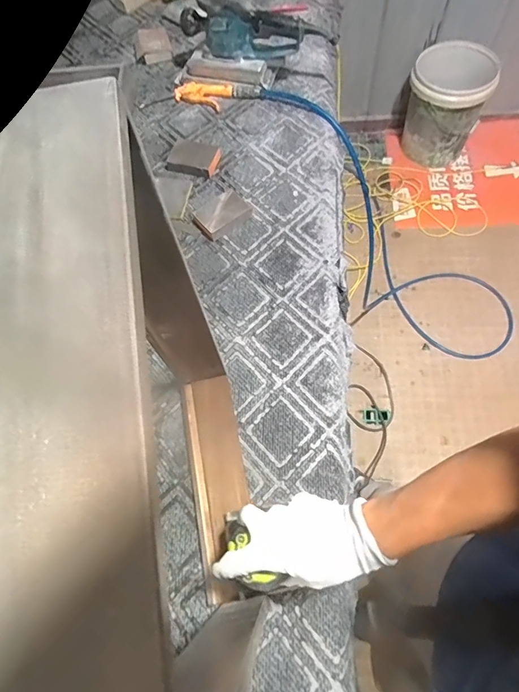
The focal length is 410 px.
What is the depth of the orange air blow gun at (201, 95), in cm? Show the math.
Edges: (139, 109), (262, 87)
Real span ≈ 29.7 cm
Span in the image = √((262 - 139)² + (109 - 87)²) = 125 px
Distance = focal length · real span / span in the image = 410 · 29.7 / 125 = 97.4 cm
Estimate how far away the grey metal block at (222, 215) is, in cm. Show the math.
Edges: (200, 230), (243, 199)
Real span ≈ 10.8 cm
Span in the image = √((243 - 200)² + (230 - 199)²) = 53 px
Distance = focal length · real span / span in the image = 410 · 10.8 / 53 = 83.5 cm
